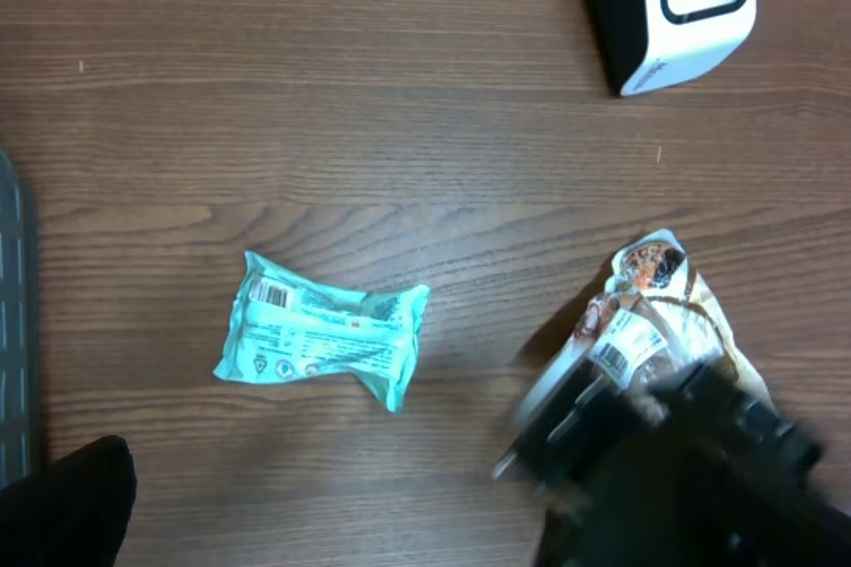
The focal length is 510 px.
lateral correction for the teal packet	Left.
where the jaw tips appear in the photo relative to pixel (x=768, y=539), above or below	Above.
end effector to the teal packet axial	0.210 metres.
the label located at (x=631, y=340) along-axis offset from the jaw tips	0.227 metres.
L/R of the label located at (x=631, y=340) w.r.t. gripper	Right.
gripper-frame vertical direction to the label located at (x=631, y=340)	Down.
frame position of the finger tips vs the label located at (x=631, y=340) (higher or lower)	Lower.
